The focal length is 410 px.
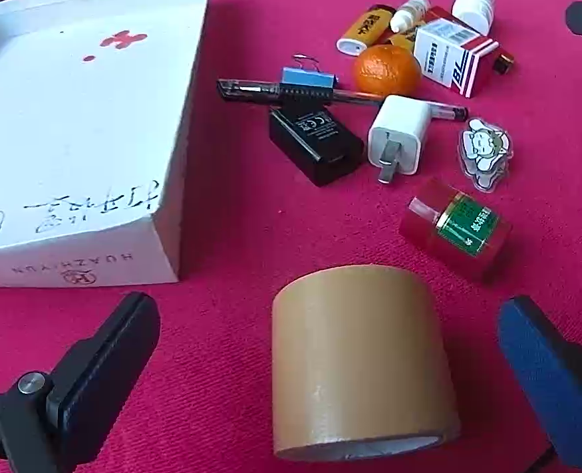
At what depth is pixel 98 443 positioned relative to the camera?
7.5cm

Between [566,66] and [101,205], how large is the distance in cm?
36.1

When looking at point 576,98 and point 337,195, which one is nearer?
point 337,195

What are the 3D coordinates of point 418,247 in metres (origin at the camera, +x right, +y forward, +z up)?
(0.054, 0.169, -0.005)

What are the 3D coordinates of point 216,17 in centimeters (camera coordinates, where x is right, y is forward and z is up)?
(-6.9, 31.9, 18.9)

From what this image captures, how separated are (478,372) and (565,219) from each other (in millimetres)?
100

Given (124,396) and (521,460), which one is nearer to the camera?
(124,396)

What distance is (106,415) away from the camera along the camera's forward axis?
0.265 ft

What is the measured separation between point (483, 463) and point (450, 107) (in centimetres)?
19.1

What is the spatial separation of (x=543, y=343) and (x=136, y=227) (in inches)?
4.92

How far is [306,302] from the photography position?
4.37 inches

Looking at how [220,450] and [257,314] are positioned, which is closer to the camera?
[220,450]

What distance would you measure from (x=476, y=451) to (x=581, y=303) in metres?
0.08

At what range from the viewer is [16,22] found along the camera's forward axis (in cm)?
30.9

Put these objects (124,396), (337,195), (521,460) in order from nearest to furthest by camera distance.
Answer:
(124,396) < (521,460) < (337,195)

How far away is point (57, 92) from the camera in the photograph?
0.25m

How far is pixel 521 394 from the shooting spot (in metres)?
0.13

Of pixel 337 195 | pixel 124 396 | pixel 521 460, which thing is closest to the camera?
pixel 124 396

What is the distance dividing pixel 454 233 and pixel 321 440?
9.6cm

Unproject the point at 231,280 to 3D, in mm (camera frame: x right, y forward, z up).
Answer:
(-24, 166, -18)

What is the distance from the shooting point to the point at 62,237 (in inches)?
4.98

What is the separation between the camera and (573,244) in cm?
16.6

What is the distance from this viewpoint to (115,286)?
161 mm
